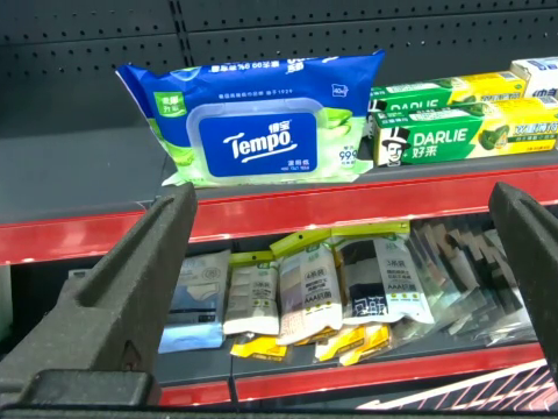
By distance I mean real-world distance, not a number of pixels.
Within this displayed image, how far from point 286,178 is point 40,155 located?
288 mm

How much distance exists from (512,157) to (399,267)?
1.113 ft

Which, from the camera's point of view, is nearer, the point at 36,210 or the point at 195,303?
the point at 36,210

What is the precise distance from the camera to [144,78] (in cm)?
30.7

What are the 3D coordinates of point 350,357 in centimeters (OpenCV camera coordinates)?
(13.5, 27.8, 70.3)

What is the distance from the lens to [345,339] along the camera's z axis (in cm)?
70.7

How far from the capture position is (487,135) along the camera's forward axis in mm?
376

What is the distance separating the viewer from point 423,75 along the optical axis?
53.7 cm

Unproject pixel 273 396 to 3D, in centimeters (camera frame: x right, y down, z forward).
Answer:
(-0.8, 35.8, 73.1)

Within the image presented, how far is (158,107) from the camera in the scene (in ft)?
1.045

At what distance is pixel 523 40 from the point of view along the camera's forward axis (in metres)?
0.583

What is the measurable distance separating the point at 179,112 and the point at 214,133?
0.032 metres

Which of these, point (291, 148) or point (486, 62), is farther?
point (486, 62)

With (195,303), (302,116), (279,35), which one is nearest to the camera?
(302,116)

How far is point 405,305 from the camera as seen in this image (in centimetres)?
65.4

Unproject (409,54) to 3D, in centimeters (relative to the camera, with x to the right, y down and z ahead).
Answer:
(20.6, -24.4, 58.1)

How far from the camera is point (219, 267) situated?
0.779 m

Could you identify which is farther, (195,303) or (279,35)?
(195,303)

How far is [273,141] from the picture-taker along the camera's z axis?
1.118 ft

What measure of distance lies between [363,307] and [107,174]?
0.455 m

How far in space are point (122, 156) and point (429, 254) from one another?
57.7 cm

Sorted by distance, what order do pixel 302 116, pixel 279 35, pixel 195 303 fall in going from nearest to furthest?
pixel 302 116 < pixel 279 35 < pixel 195 303

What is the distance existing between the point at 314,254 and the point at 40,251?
46.3 centimetres
